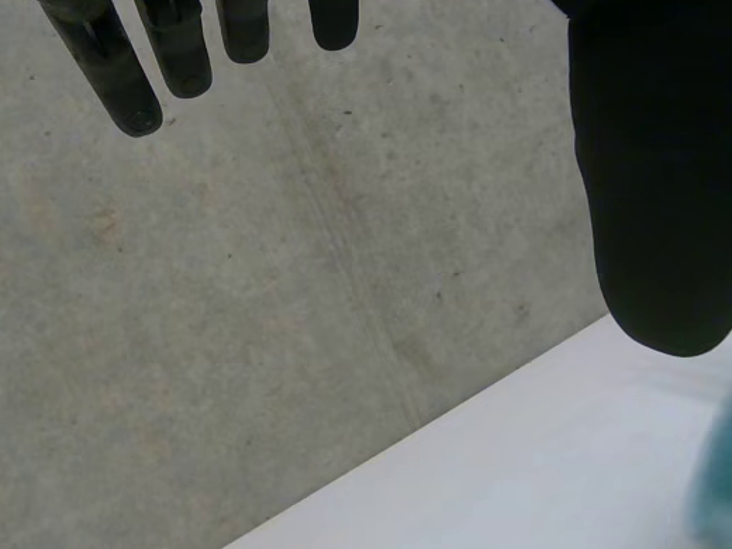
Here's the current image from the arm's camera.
### Tell me the distance between the grey concrete wall seen at (255, 337) and the surface at (65, 500). [centimetres] Number only.
27.4

### What distance is the grey concrete wall seen at (255, 337) from the camera at in centimetres? Number only.
68.0

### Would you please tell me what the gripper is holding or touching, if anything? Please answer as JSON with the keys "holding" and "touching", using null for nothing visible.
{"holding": null, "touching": null}

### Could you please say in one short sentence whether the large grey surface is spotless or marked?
The grey surface is marked with faint streaks and small dark specks.

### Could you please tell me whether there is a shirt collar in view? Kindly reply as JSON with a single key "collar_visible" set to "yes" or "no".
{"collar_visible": "no"}

